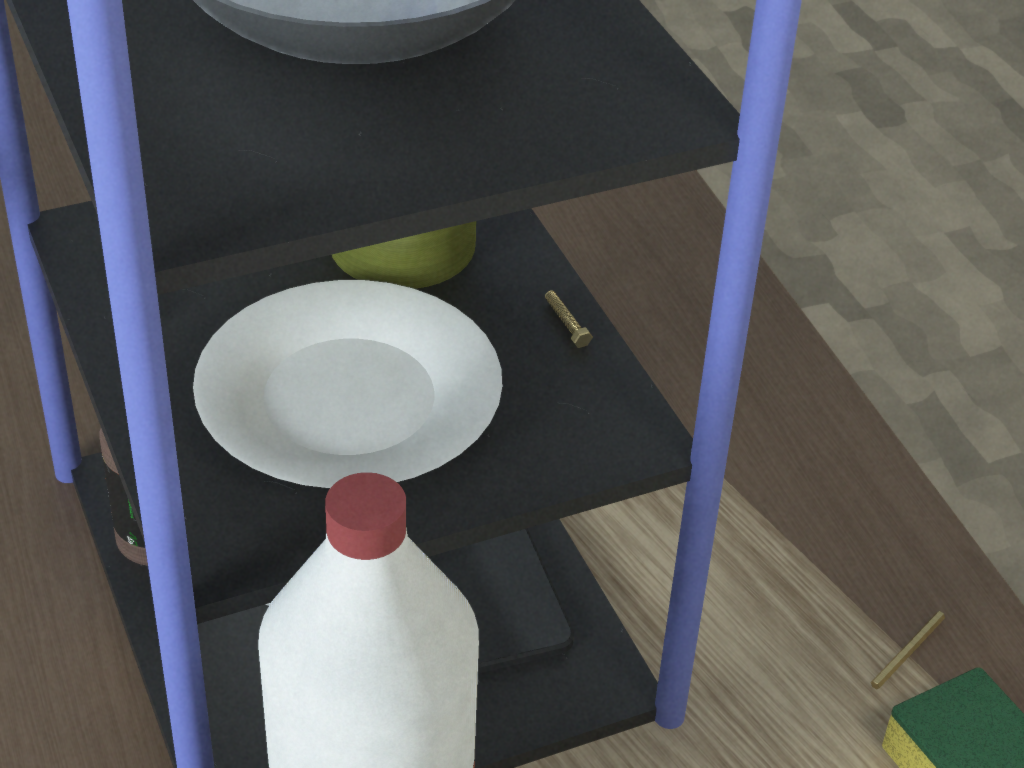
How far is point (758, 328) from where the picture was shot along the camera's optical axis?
1.249 metres

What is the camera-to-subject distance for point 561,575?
1.065 metres

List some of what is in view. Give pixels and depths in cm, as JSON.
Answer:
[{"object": "bolt", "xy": [570, 322], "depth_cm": 93.3}]

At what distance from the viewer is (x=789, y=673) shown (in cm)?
103.2

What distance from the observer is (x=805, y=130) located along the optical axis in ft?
8.447

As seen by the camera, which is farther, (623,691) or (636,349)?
(636,349)

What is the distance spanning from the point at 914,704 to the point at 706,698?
11.3 cm

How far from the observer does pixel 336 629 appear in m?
0.702

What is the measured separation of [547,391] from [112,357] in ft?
0.703

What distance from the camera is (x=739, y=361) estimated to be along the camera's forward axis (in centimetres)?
82.4

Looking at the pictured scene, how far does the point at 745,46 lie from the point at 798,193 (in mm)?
359

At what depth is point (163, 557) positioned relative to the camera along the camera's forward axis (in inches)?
29.81

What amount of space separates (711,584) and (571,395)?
8.83 inches

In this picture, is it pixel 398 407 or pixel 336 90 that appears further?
pixel 398 407

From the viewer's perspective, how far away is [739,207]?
2.508 ft

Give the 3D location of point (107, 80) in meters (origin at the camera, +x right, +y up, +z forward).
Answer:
(-0.131, 0.098, 0.602)

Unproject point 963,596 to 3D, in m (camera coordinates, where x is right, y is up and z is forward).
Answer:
(0.263, -0.124, 1.080)

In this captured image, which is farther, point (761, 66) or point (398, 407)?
point (398, 407)
